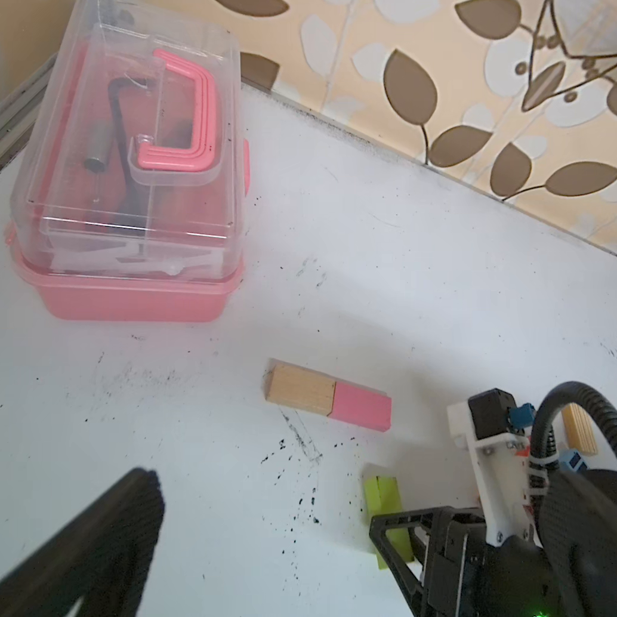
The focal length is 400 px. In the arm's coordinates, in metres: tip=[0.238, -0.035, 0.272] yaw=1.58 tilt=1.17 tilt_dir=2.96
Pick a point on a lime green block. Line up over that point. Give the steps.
Lime green block: pixel (383, 497)
Spot straight below the gripper: (204, 559)
Gap right in the image ≈ 0.138 m
Gap up in the image ≈ 0.044 m
Image right, in the arm's axes = (cos(yaw), sin(yaw)) = (cos(1.58), sin(1.58)) = (-0.009, 1.000)
Image up, in the arm's axes = (-sin(yaw), cos(yaw)) = (-1.000, -0.009)
Move = gap right × image right + gap up × image up = 0.138 × (-0.009, 1.000) + 0.044 × (-1.000, -0.009) = (-0.045, 0.138) m
Goal = tip + move = (0.238, -0.035) + (-0.045, 0.138) = (0.193, 0.103) m
Distance to move = √((-0.045)² + 0.138²) = 0.145 m
Already lined up (within 0.02 m)? 0.145 ≥ 0.02, so no
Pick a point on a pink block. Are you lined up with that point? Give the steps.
Pink block: pixel (363, 406)
Spot straight below the gripper: (204, 559)
Gap right in the image ≈ 0.117 m
Gap up in the image ≈ 0.114 m
Image right, in the arm's axes = (cos(yaw), sin(yaw)) = (cos(1.58), sin(1.58)) = (-0.009, 1.000)
Image up, in the arm's axes = (-sin(yaw), cos(yaw)) = (-1.000, -0.009)
Move = gap right × image right + gap up × image up = 0.117 × (-0.009, 1.000) + 0.114 × (-1.000, -0.009) = (-0.115, 0.116) m
Goal = tip + move = (0.238, -0.035) + (-0.115, 0.116) = (0.123, 0.081) m
Distance to move = √((-0.115)² + 0.116²) = 0.163 m
Lined up (within 0.02 m)? 0.163 ≥ 0.02, so no
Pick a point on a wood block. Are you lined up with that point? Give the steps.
Wood block: pixel (299, 388)
Spot straight below the gripper: (204, 559)
Gap right in the image ≈ 0.054 m
Gap up in the image ≈ 0.120 m
Image right, in the arm's axes = (cos(yaw), sin(yaw)) = (cos(1.58), sin(1.58)) = (-0.009, 1.000)
Image up, in the arm's axes = (-sin(yaw), cos(yaw)) = (-1.000, -0.009)
Move = gap right × image right + gap up × image up = 0.054 × (-0.009, 1.000) + 0.120 × (-1.000, -0.009) = (-0.120, 0.053) m
Goal = tip + move = (0.238, -0.035) + (-0.120, 0.053) = (0.118, 0.018) m
Distance to move = √((-0.120)² + 0.053²) = 0.131 m
Lined up (within 0.02 m)? 0.131 ≥ 0.02, so no
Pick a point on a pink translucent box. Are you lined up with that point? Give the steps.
Pink translucent box: pixel (132, 182)
Spot straight below the gripper: (204, 559)
Gap right in the image ≈ -0.111 m
Gap up in the image ≈ 0.203 m
Image right, in the arm's axes = (cos(yaw), sin(yaw)) = (cos(1.58), sin(1.58)) = (-0.009, 1.000)
Image up, in the arm's axes = (-sin(yaw), cos(yaw)) = (-1.000, -0.009)
Move = gap right × image right + gap up × image up = -0.111 × (-0.009, 1.000) + 0.203 × (-1.000, -0.009) = (-0.202, -0.113) m
Goal = tip + move = (0.238, -0.035) + (-0.202, -0.113) = (0.036, -0.148) m
Distance to move = √((-0.202)² + (-0.113)²) = 0.231 m
Lined up (within 0.02 m)? 0.231 ≥ 0.02, so no
